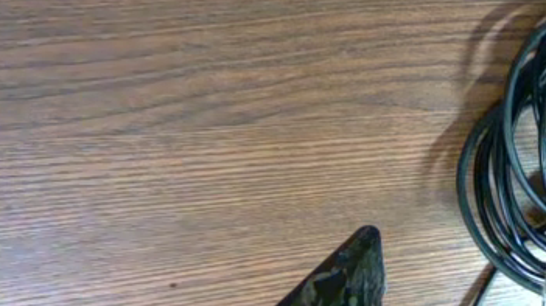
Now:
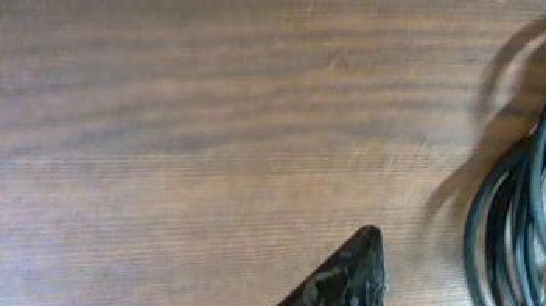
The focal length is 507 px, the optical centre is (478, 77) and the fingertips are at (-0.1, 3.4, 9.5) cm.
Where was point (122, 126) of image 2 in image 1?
[192, 109]
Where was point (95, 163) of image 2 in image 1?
[174, 138]
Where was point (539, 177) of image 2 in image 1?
[510, 132]
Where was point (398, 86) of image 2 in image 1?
[396, 65]
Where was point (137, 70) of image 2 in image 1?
[202, 65]
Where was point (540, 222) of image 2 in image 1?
[517, 170]
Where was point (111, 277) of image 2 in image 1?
[191, 226]
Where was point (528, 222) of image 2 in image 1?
[506, 169]
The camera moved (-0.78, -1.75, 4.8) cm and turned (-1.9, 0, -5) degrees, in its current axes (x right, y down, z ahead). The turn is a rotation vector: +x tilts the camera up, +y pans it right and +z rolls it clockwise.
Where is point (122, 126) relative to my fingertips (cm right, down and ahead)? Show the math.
In image 1: (192, 109)
Lens distortion: small
Corrected for the turn = (192, 109) rotated by (1.9, 0, 5) degrees = (191, 67)
Parallax in x = 191 − 122 = 69 px
Pixels from centre = 191 − 478 = -287 px
Depth = (focal length × move right − pixels from centre × move ahead) ÷ parallax = (507 × (-0.78) − (-287) × 4.8) ÷ 69 = (-395.46 − (-1377.6)) ÷ 69 = 982.14 ÷ 69 = 14.2 cm
Right of the camera ≈ -10.1 cm
Down from the camera ≈ 1.4 cm
From the fingertips = (right, down, depth) − fingertips = (-10.1, 1.4, 14.2) − (-0.1, 3.4, 9.5) = (-10.0, -2.0, 4.7) cm
Is that point where the fingertips would close? no
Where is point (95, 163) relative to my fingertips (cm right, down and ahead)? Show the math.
In image 1: (174, 138)
Lens distortion: small
Corrected for the turn = (174, 138) rotated by (1.9, 0, 5) degrees = (171, 94)
Parallax in x = 171 − 95 = 76 px
Pixels from centre = 171 − 478 = -307 px
Depth = (focal length × move right − pixels from centre × move ahead) ÷ parallax = (507 × (-0.78) − (-307) × 4.8) ÷ 76 = (-395.46 − (-1473.6)) ÷ 76 = 1078.14 ÷ 76 = 14.2 cm
Right of the camera ≈ -10.9 cm
Down from the camera ≈ 2.5 cm
From the fingertips = (right, down, depth) − fingertips = (-10.9, 2.5, 14.2) − (-0.1, 3.4, 9.5) = (-10.8, -0.9, 4.7) cm
Is that point where the fingertips would close? no
